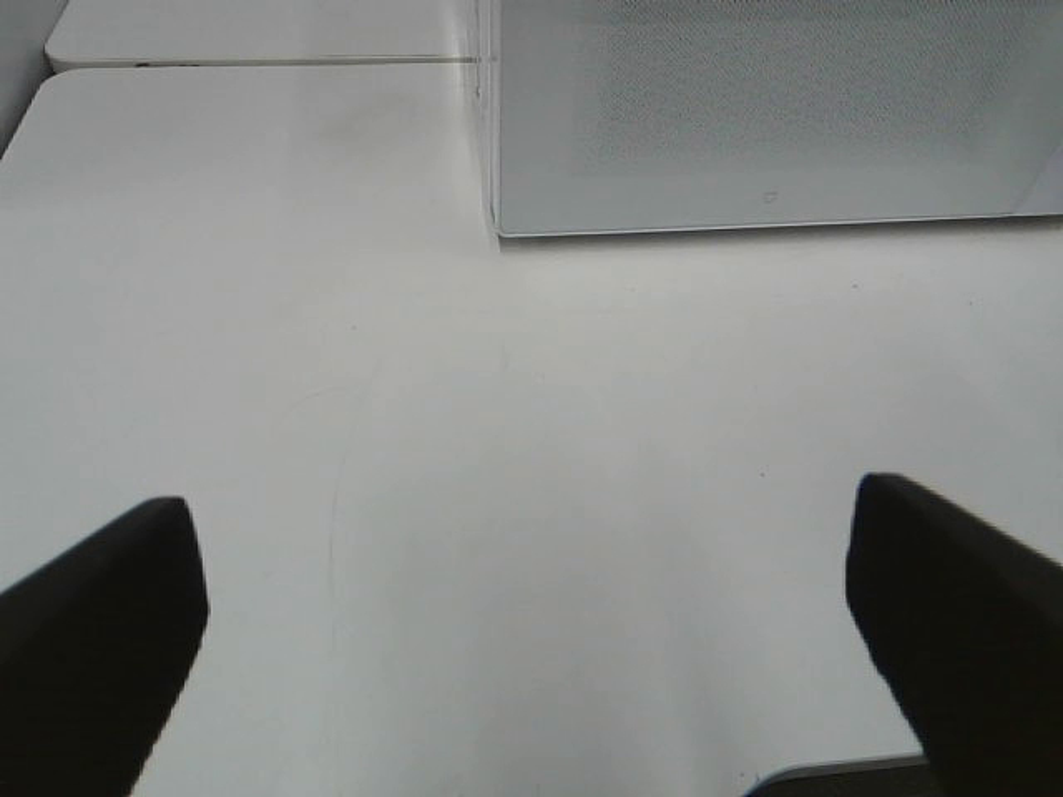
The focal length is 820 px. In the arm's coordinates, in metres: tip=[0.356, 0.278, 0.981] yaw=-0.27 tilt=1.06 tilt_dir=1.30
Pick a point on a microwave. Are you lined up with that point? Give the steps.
Microwave: pixel (636, 115)
Going straight down, the gripper lands: below the image
Error right in the image ≈ 0.069 m
Error up in the image ≈ 0.366 m
Image right, in the arm's axes = (cos(yaw), sin(yaw)) = (cos(-0.27), sin(-0.27)) = (0.964, -0.267)
Image up, in the arm's axes = (-sin(yaw), cos(yaw)) = (0.267, 0.964)
Move = error right × image right + error up × image up = 0.069 × (0.964, -0.267) + 0.366 × (0.267, 0.964) = (0.164, 0.334) m
Goal = tip + move = (0.356, 0.278) + (0.164, 0.334) = (0.520, 0.612) m
Distance to move = √(0.164² + 0.334²) = 0.372 m
Lined up (within 0.02 m)? 0.372 ≥ 0.02, so no
